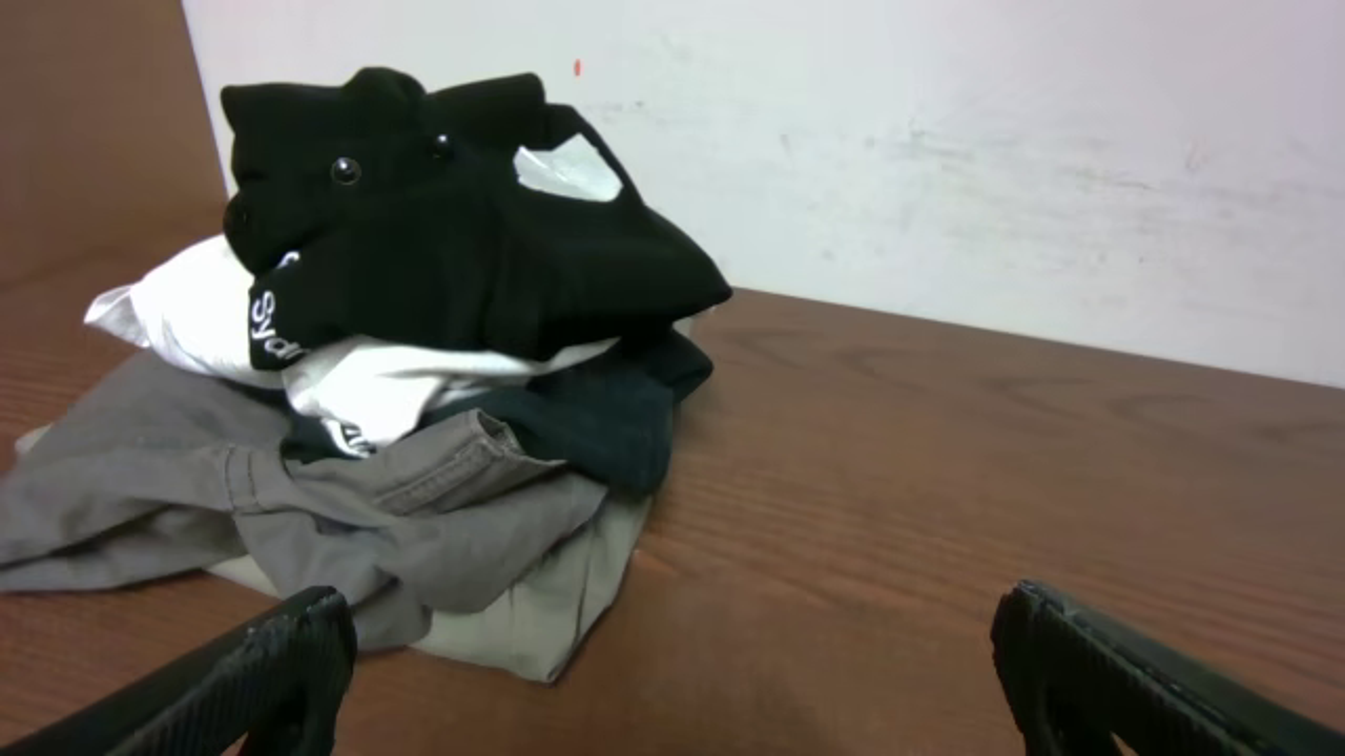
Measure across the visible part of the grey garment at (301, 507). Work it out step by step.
True span ≈ 21.8 cm
Edges: (19, 462), (548, 548)
Span in the image = √((548 - 19)² + (548 - 462)²) = 536 px
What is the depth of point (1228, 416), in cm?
51.5
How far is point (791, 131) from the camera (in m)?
0.56
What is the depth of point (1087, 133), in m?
0.52
